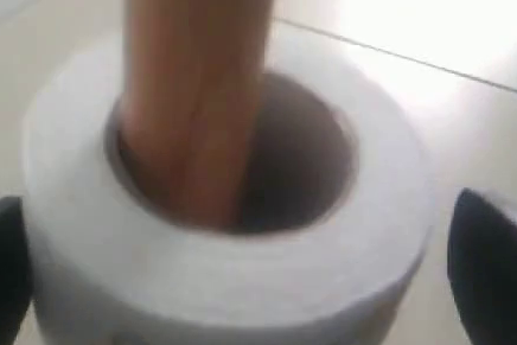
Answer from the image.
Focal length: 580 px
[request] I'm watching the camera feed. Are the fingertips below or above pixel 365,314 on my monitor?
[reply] above
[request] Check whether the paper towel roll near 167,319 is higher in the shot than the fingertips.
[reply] no
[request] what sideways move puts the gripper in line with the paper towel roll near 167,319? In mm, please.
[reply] 12 millimeters to the left
